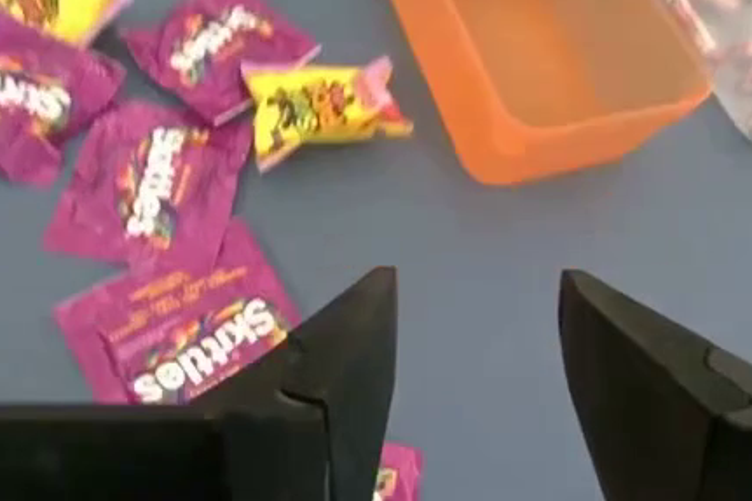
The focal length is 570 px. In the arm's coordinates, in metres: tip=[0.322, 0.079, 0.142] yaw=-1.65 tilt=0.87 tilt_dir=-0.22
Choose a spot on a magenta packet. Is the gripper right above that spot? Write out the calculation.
Magenta packet: pixel (177, 337)
Where the gripper would land: (394, 404)
Offset right in the image ≈ -0.091 m
Offset up in the image ≈ 0.021 m
Image right, in the arm's axes = (cos(yaw), sin(yaw)) = (cos(-1.65), sin(-1.65)) = (-0.079, -0.997)
Image up, in the arm's axes = (-sin(yaw), cos(yaw)) = (0.997, -0.079)
Move = offset right * image right + offset up * image up = -0.091 * (-0.079, -0.997) + 0.021 * (0.997, -0.079) = (0.028, 0.089) m
Goal = tip + move = (0.322, 0.079) + (0.028, 0.089) = (0.350, 0.168) m
Distance to move = sqrt(0.028^2 + 0.089^2) = 0.093 m
Lined up (within 0.02 m)? 0.093 >= 0.02, so no
